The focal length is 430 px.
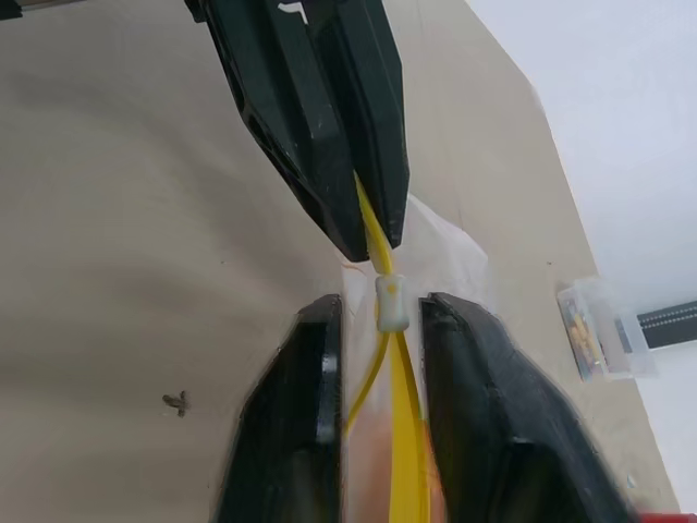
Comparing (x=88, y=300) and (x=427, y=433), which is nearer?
(x=427, y=433)

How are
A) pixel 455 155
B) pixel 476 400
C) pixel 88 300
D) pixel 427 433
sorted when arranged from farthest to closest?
1. pixel 455 155
2. pixel 88 300
3. pixel 427 433
4. pixel 476 400

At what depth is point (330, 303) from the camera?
0.087 m

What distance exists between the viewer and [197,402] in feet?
0.430

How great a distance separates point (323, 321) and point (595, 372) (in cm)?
40.8

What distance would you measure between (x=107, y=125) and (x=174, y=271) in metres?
0.054

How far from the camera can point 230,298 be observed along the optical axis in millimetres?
153

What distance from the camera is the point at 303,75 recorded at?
8.2 cm

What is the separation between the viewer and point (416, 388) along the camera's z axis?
9.0cm

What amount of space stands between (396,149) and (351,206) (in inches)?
0.61

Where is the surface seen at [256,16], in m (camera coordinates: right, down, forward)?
(-0.016, -0.047, 0.081)

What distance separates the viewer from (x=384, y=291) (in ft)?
0.293

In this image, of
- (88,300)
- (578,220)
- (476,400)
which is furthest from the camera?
(578,220)

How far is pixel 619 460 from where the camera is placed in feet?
1.308

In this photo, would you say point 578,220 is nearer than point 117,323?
No

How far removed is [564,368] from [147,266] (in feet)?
1.229

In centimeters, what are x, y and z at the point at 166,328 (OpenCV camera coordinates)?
(-5.4, 2.1, 13.2)

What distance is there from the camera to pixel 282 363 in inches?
2.83

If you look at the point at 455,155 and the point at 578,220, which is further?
the point at 578,220

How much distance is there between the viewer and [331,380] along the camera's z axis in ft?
0.226

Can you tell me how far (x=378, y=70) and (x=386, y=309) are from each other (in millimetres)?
50

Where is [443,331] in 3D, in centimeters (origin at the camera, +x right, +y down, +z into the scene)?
(1.8, 1.3, 7.7)

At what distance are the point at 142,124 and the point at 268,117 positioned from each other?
92 millimetres
